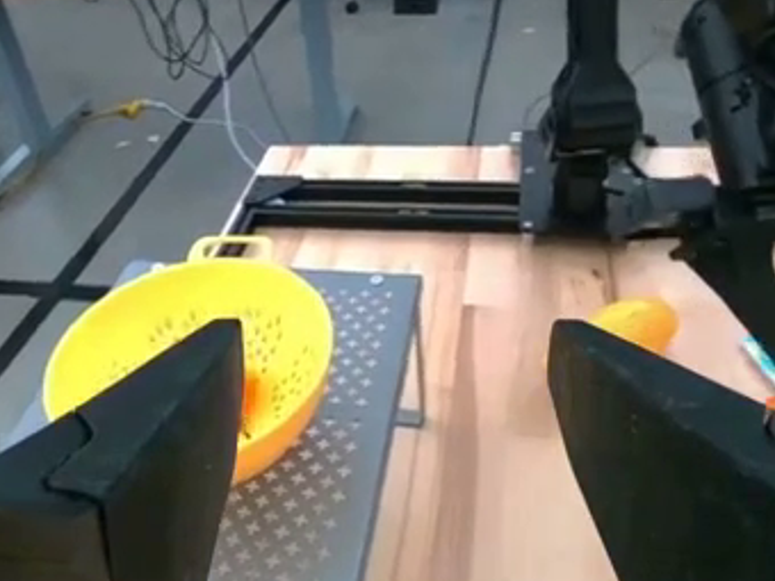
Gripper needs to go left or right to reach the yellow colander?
left
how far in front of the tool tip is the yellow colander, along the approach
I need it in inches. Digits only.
12.4
